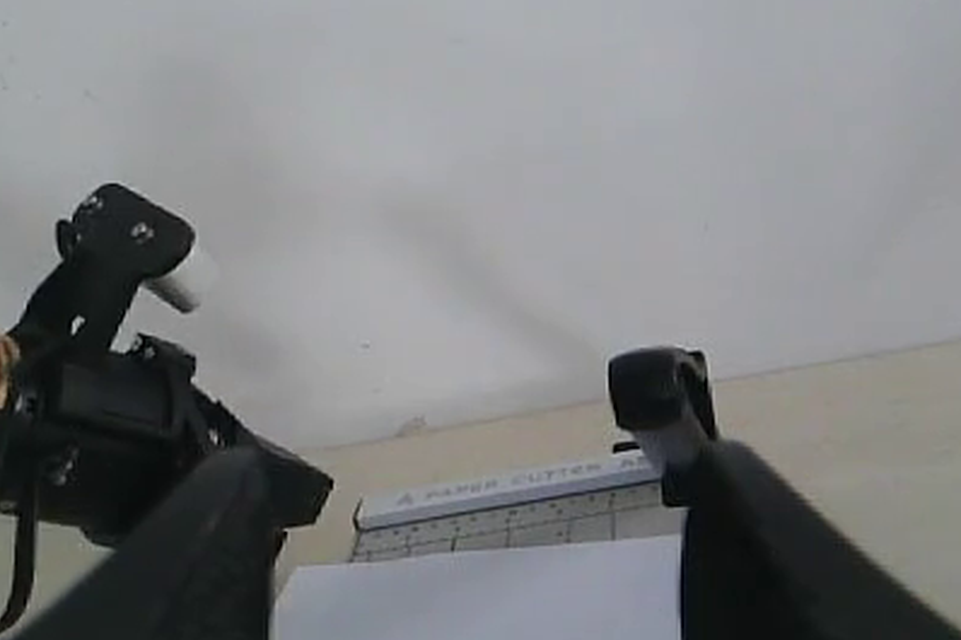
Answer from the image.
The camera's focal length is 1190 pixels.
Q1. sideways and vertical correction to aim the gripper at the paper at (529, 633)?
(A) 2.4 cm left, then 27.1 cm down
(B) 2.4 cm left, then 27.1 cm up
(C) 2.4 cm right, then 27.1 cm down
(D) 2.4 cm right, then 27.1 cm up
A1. (C) 2.4 cm right, then 27.1 cm down

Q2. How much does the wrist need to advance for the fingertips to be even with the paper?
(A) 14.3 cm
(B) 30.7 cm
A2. (B) 30.7 cm

